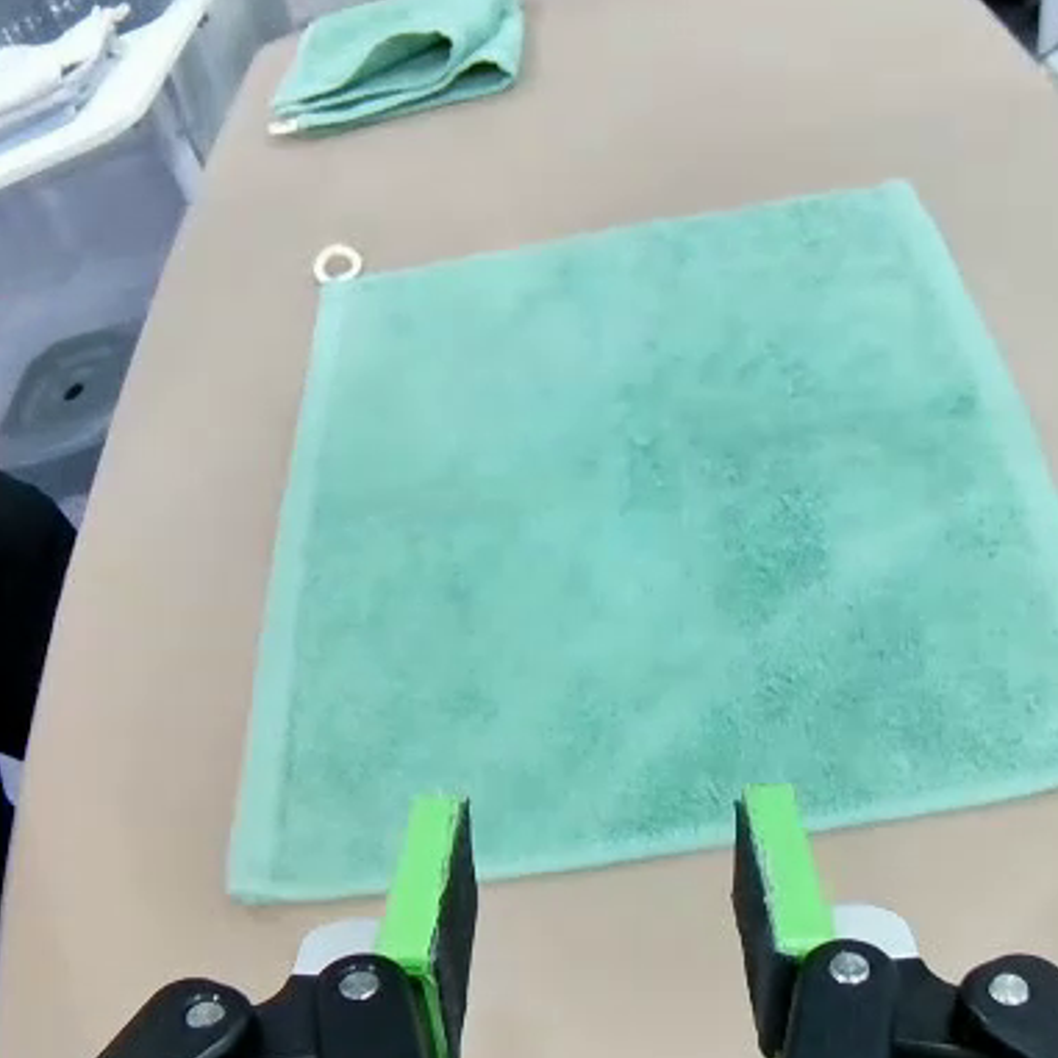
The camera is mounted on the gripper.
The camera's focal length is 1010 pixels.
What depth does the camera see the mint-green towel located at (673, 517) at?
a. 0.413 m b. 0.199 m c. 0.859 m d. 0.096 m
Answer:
a
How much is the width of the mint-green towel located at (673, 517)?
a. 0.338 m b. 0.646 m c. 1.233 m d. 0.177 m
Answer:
a
